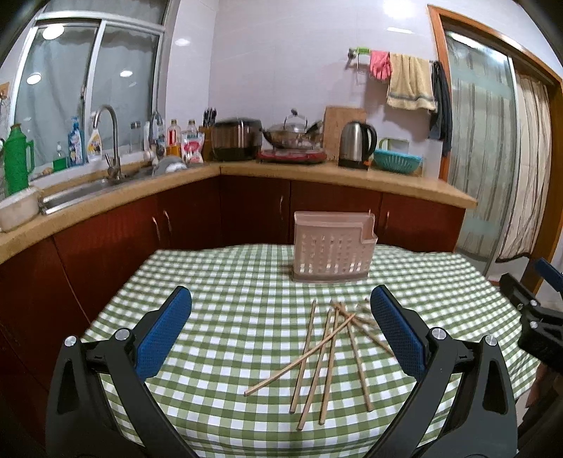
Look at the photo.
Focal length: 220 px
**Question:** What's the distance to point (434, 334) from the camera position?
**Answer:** 0.06 m

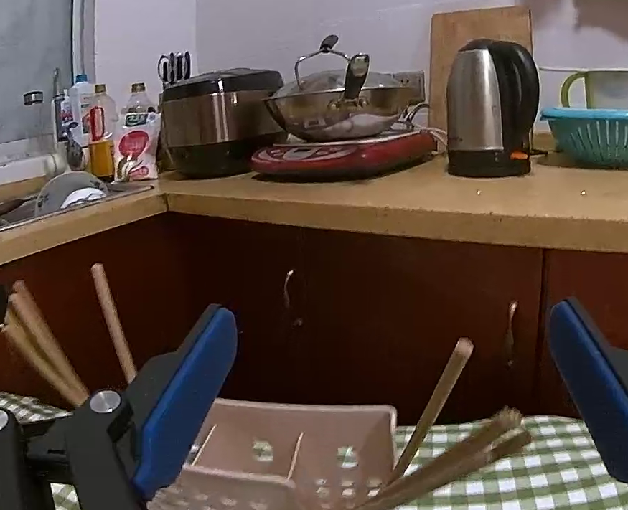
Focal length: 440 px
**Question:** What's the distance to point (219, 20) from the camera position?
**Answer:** 1.39 m

